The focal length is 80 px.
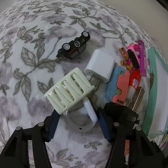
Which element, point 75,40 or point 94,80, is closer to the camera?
point 75,40

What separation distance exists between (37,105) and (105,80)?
12.0cm

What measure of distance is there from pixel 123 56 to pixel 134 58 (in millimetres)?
25

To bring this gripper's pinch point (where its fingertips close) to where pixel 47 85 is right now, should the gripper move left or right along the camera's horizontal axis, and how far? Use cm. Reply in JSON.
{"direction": "left", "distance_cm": 4.9}

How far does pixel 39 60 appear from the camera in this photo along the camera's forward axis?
0.406 ft

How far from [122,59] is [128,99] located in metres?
0.092

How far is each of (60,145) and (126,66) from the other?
211mm

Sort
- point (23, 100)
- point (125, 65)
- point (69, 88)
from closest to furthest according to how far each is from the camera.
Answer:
1. point (69, 88)
2. point (23, 100)
3. point (125, 65)

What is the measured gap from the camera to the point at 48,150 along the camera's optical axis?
0.096 m

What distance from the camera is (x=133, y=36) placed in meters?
0.203

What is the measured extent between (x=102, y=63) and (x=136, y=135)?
10.7cm

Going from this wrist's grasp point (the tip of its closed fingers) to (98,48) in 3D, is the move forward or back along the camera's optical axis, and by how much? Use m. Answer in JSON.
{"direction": "forward", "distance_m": 0.027}

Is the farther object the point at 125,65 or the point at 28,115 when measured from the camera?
the point at 125,65

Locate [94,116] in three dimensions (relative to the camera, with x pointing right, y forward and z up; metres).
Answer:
(0.015, 0.102, -0.045)

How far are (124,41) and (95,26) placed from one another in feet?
0.306

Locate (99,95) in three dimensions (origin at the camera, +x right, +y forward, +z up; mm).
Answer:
(27, 137, -20)

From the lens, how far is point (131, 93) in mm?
140

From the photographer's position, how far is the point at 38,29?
133mm

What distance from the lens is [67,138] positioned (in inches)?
4.40

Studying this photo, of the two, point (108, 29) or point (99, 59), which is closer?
point (99, 59)

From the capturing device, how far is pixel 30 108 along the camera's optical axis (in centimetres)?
10.6

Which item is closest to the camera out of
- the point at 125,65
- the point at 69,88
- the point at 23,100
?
the point at 69,88

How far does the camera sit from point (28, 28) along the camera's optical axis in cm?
12.8

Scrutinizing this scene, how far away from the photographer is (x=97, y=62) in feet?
0.390

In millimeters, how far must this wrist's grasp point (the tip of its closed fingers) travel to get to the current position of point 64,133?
48

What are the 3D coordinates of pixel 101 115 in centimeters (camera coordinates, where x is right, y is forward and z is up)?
(2.4, 9.8, -4.1)

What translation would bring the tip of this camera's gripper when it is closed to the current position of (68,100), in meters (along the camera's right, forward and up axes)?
(-0.007, -0.044, 0.025)
